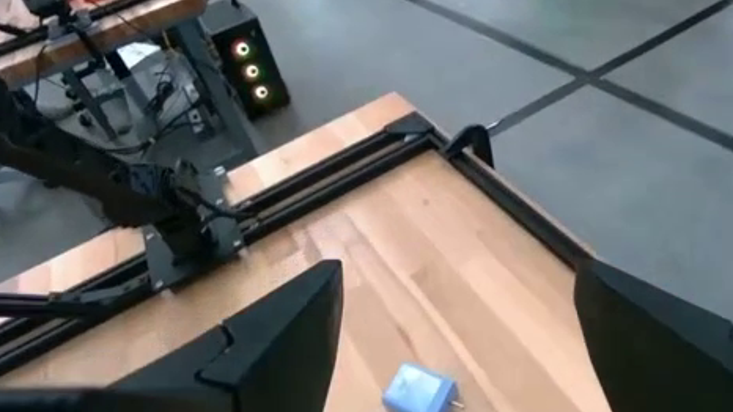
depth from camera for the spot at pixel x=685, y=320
72 millimetres.
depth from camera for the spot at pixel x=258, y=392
67 millimetres.
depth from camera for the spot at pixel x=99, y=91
3141 millimetres.
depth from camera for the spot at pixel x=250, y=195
774 millimetres.
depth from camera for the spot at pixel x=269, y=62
2597 millimetres.
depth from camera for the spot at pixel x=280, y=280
658 millimetres.
